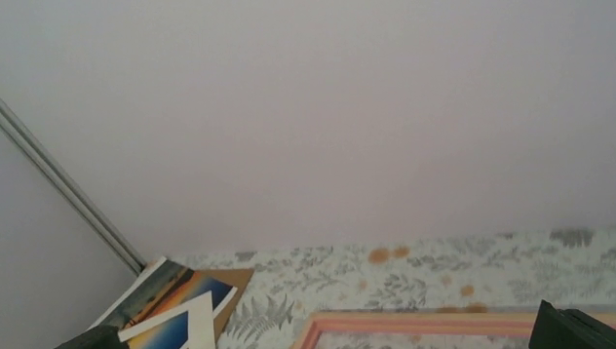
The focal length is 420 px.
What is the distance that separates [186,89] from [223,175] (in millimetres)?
175

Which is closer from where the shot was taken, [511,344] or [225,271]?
[511,344]

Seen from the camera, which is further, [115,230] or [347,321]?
[115,230]

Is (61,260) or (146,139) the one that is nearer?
(146,139)

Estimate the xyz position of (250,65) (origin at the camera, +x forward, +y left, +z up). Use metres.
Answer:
(0.614, 0.082, 0.155)

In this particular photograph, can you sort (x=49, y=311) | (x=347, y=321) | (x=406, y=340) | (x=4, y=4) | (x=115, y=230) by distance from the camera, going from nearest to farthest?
1. (x=406, y=340)
2. (x=347, y=321)
3. (x=4, y=4)
4. (x=49, y=311)
5. (x=115, y=230)

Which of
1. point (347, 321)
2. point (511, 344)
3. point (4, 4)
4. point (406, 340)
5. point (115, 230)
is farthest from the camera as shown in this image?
point (115, 230)

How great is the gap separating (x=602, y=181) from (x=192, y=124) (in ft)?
2.058

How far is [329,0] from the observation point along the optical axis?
52.3cm

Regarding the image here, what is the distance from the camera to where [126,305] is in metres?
0.914

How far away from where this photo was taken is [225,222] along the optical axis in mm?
868

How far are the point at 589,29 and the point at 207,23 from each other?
18.53 inches

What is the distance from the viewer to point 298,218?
789 millimetres

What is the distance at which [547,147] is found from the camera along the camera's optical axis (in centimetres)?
54.9

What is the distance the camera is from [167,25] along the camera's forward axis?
61.7 cm

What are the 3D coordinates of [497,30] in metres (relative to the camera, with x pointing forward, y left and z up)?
(0.483, -0.218, 0.165)

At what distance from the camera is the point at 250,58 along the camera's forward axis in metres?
0.608

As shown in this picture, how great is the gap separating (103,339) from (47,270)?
0.956m

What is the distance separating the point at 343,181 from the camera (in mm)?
698

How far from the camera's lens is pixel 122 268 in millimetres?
1030

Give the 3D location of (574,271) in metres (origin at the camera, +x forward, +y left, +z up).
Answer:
(0.553, -0.365, -0.133)

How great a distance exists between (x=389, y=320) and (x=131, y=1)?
591 mm

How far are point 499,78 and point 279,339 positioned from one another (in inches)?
19.83
